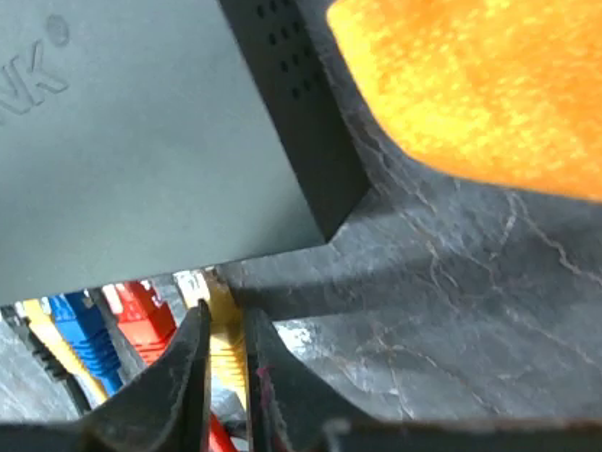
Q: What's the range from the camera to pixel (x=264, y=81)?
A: 9.4 cm
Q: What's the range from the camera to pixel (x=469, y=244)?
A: 11.9 cm
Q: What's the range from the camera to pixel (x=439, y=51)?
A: 8.8 cm
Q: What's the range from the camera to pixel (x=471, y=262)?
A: 12.0 cm
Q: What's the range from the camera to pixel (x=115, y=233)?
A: 12.3 cm
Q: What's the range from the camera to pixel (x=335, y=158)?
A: 11.0 cm
